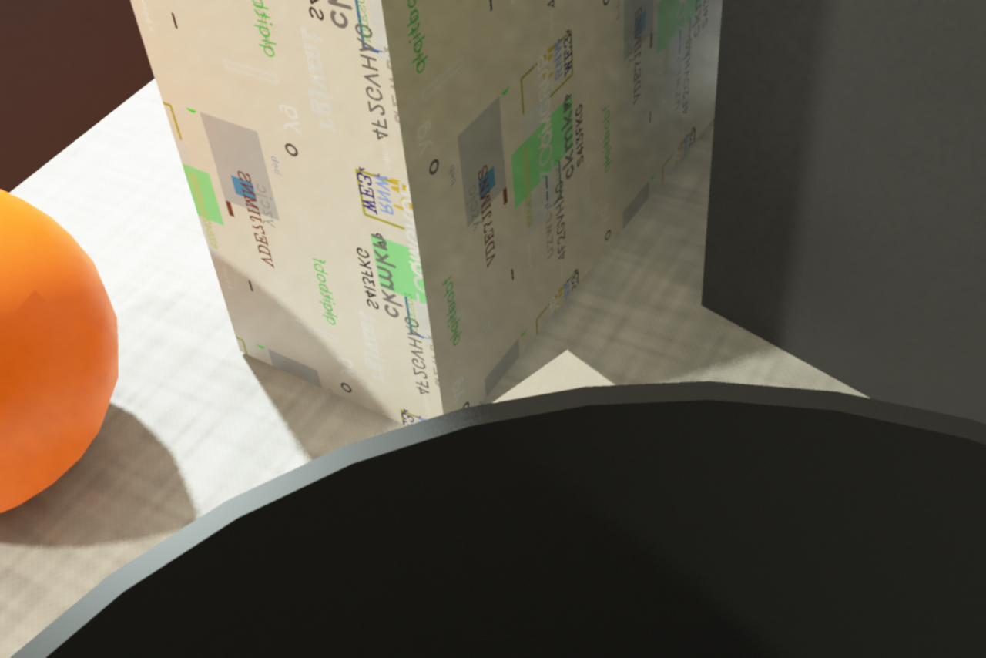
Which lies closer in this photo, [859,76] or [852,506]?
[852,506]

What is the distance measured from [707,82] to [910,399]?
0.11 m

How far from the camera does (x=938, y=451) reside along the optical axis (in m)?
0.14

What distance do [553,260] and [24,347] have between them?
116 millimetres

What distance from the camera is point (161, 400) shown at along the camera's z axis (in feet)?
0.92

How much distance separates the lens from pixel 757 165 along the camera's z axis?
25.0 centimetres

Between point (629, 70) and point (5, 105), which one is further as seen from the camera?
point (5, 105)

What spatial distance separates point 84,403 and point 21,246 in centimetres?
3.3

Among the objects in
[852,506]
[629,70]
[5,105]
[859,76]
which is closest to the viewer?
[852,506]

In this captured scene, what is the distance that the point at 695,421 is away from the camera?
0.14 metres

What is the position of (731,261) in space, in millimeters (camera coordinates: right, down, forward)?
(54, -15, 273)

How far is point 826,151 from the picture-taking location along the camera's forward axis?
0.23 m

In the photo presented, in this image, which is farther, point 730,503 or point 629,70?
point 629,70

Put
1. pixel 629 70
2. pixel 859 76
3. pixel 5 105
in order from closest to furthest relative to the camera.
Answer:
pixel 859 76
pixel 629 70
pixel 5 105

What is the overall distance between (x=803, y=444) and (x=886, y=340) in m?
0.12

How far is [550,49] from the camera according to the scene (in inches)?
9.53

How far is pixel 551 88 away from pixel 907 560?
13.0 centimetres

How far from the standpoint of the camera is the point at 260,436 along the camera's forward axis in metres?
0.27

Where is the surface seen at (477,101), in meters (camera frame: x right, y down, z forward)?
(-0.003, -0.042, 0.224)

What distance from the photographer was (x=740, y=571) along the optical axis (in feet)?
0.54

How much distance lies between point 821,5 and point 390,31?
0.262 feet

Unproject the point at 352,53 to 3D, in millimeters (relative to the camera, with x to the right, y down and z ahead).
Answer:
(-23, -45, 199)

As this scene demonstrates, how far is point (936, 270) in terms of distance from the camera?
23.2 centimetres
